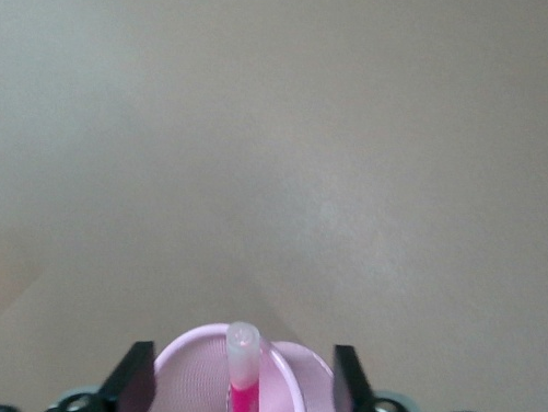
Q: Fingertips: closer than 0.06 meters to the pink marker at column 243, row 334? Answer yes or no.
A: yes
